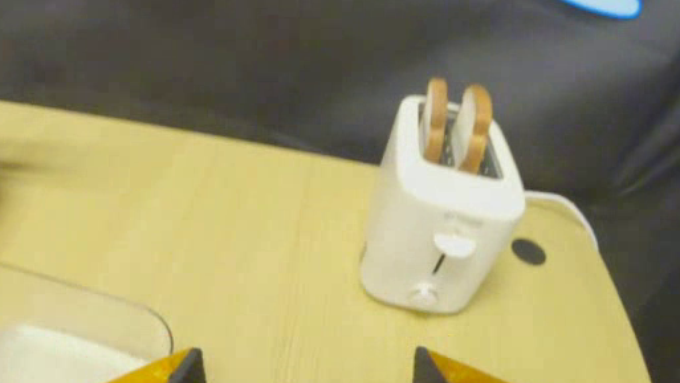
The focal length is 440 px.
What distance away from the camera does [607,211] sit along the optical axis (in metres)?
0.688

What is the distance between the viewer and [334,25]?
0.607 m

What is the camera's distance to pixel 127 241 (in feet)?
1.476

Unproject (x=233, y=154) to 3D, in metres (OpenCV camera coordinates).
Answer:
(-0.163, -0.065, 0.640)

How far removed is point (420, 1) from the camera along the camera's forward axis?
564 mm

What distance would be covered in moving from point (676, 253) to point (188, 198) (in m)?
0.870

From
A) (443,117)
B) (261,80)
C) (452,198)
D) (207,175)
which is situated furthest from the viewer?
(261,80)

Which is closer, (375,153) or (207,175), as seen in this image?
(207,175)

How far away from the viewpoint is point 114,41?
631 mm

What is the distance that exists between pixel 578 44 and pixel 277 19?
468 millimetres

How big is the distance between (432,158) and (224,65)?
0.432 meters

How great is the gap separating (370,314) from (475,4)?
0.502 metres

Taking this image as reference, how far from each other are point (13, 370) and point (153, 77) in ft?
1.922

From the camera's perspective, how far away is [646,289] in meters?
0.703

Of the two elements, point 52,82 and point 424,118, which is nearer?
point 424,118

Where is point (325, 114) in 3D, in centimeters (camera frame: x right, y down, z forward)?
(-2.4, -14.6, 70.4)

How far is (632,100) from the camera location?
55.9 cm

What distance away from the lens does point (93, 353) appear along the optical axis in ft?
1.003

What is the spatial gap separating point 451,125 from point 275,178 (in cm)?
27.0

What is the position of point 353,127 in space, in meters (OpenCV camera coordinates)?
(0.023, -0.121, 0.711)

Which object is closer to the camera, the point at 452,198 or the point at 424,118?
the point at 452,198

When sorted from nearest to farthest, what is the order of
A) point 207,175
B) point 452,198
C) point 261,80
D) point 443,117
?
1. point 452,198
2. point 443,117
3. point 207,175
4. point 261,80

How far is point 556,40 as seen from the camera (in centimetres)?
55.1
